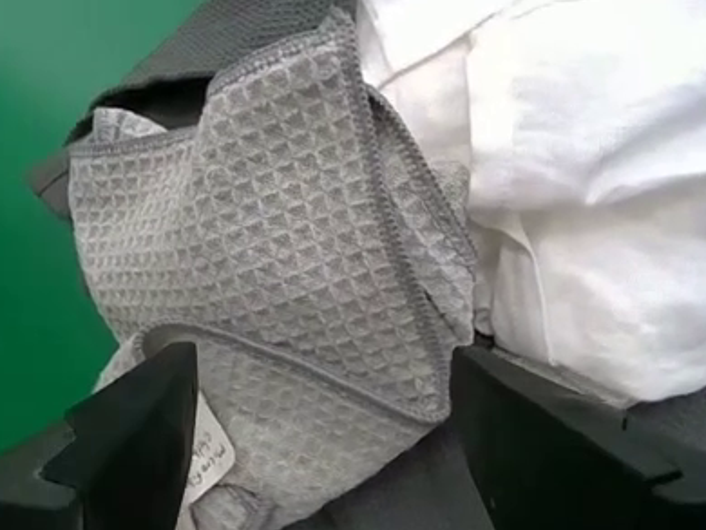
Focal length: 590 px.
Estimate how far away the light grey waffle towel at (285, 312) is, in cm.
19.6
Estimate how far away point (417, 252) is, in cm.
17.6
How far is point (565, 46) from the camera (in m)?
0.170
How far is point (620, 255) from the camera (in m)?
0.175
